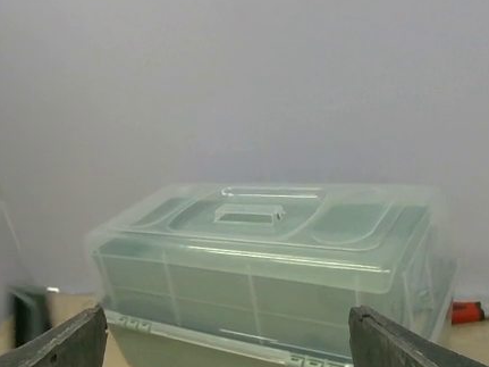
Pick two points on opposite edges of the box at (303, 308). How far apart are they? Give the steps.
True size ≈ 41.2 cm
Opposite edges: (103, 304), (447, 311)
Size in the image = √((447 - 103)² + (311 - 304)²) = 344 px
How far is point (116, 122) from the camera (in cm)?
79.2
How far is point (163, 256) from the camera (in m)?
0.549
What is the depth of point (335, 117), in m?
0.671
